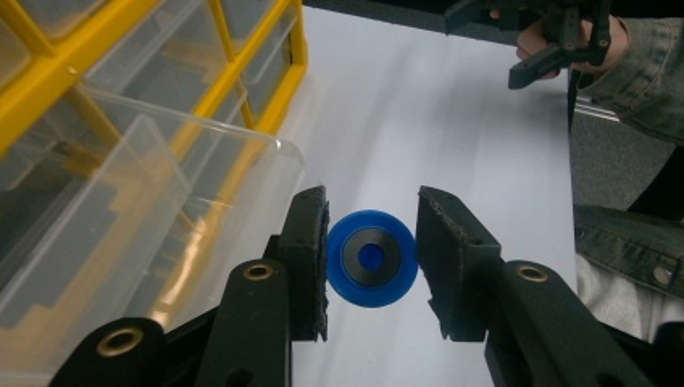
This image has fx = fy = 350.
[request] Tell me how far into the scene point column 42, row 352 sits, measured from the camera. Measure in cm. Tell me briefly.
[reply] Relative to the camera, point column 42, row 352 sits at a depth of 13.8 cm.
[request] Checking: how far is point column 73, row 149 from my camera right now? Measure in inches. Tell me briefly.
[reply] The camera is separated from point column 73, row 149 by 8.1 in.
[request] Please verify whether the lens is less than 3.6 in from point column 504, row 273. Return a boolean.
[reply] true
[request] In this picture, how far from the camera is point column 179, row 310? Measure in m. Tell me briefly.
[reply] Point column 179, row 310 is at a depth of 0.295 m.
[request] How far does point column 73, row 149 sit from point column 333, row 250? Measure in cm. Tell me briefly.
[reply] As the crow flies, point column 333, row 250 to point column 73, row 149 is 19.9 cm.
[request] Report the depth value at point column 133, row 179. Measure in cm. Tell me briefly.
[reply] The z-distance from the camera to point column 133, row 179 is 16.6 cm.
